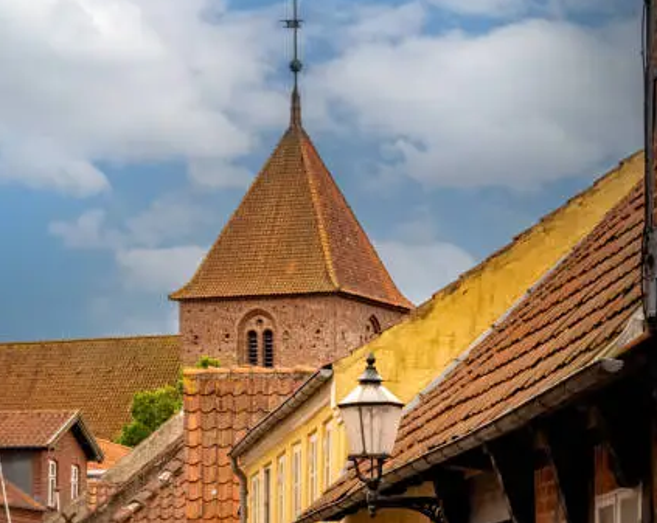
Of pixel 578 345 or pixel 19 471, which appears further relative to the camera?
pixel 19 471

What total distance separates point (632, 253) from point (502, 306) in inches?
207

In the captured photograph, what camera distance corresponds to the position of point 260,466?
27.9 meters

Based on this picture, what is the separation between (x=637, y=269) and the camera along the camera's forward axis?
1350cm

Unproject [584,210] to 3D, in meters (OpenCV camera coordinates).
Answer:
(2.12, -0.42, 19.37)

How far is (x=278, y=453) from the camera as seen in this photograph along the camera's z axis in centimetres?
2617

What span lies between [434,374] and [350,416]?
193 inches

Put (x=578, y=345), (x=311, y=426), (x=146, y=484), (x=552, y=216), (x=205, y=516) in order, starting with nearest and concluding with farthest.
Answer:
(x=578, y=345), (x=552, y=216), (x=311, y=426), (x=205, y=516), (x=146, y=484)

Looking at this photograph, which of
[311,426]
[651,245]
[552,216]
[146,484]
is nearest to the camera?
[651,245]

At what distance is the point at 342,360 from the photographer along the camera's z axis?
21132 millimetres

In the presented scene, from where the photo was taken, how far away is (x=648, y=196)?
11521 mm

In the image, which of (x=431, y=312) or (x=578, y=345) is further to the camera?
(x=431, y=312)

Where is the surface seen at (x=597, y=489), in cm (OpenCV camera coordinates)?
(144, 122, 1249)

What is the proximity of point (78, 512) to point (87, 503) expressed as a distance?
0.46 meters

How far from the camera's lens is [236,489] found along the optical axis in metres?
31.8

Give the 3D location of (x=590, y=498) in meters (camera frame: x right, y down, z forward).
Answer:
(1.42, 1.29, 12.66)

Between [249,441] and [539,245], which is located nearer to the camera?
[539,245]

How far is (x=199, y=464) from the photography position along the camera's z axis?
3173 centimetres

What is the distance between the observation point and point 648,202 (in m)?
11.5

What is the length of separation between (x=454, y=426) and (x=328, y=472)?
6176 millimetres

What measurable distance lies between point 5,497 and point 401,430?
54.1 meters

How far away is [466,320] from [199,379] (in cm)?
1245

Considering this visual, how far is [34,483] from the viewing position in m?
78.2
